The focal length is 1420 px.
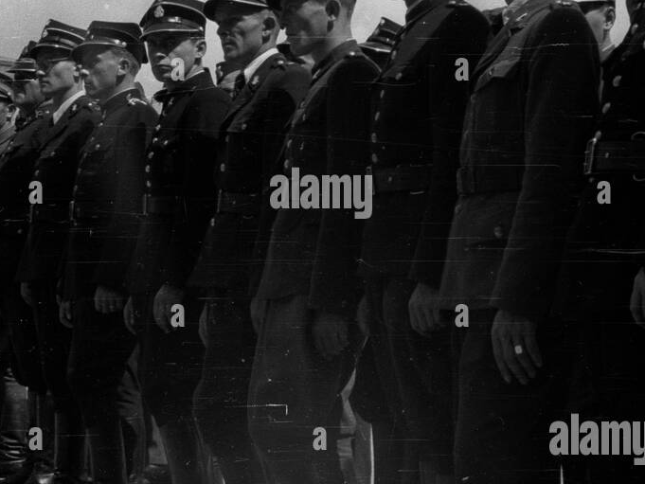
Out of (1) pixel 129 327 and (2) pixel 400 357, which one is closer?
(2) pixel 400 357

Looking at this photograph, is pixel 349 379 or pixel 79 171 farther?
pixel 79 171

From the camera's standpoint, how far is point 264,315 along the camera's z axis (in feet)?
15.6

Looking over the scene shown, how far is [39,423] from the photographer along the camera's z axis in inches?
269

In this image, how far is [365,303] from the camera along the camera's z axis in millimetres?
4583

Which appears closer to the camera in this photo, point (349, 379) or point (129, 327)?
point (349, 379)

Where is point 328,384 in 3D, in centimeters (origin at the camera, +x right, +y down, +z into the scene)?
(2, 47, 468)

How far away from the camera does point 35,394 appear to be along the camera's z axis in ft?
22.0

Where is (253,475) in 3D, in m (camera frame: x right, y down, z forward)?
(-0.24, 0.82, 4.96)

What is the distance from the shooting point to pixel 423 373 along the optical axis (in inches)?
173

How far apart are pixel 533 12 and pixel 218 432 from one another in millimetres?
1849

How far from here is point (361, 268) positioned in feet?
14.9

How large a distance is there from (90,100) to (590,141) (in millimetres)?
2970

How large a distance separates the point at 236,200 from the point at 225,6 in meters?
0.71

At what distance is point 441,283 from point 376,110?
0.61 metres

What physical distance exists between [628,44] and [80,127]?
9.84ft

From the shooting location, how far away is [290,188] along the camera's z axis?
4.78 m

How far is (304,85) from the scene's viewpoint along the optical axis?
16.3ft

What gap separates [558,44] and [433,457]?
136cm

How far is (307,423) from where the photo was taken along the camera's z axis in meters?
4.67

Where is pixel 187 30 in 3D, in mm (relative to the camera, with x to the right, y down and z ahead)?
(-521, -813, 5470)
